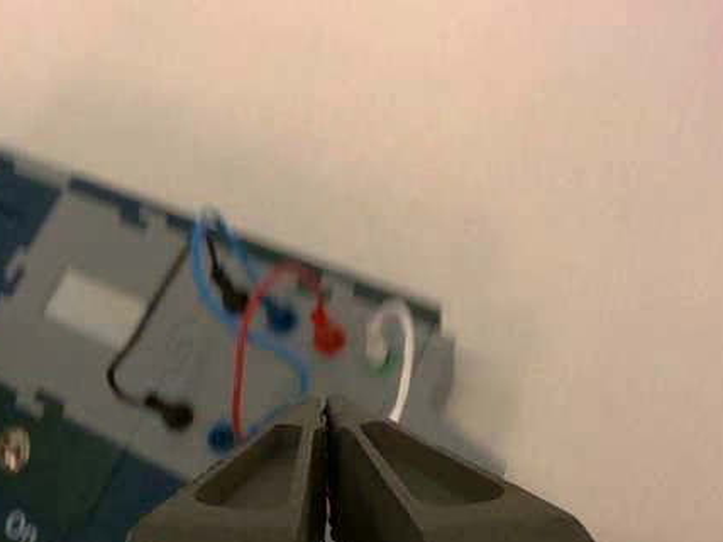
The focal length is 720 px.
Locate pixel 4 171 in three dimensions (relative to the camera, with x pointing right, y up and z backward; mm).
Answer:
(-190, 53, -367)

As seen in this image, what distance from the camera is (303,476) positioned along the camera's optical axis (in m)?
0.10

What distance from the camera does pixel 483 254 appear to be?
1.348ft

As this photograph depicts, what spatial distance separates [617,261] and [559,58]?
0.14 m

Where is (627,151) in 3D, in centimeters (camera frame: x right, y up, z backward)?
(14.8, 6.7, -42.6)

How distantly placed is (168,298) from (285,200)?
132 millimetres

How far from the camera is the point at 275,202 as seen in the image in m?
0.44

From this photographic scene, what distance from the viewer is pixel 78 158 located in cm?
46.9

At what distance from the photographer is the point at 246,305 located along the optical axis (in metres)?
0.32

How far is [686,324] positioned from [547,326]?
0.07 m

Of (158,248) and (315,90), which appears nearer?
(158,248)

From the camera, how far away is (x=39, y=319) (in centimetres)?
33.1

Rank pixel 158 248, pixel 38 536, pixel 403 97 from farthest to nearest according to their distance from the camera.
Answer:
pixel 403 97
pixel 158 248
pixel 38 536

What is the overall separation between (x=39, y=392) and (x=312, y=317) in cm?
13.1

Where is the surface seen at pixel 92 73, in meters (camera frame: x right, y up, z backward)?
(-0.191, 0.140, -0.497)

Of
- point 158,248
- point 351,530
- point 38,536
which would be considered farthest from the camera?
point 158,248

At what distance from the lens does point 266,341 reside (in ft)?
1.03

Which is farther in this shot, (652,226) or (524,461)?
(652,226)

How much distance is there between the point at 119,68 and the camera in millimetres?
496

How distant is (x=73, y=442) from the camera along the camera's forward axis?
0.30 meters

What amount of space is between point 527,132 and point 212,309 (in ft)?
0.73

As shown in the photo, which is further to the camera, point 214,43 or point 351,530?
point 214,43

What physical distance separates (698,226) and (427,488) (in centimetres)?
35.6
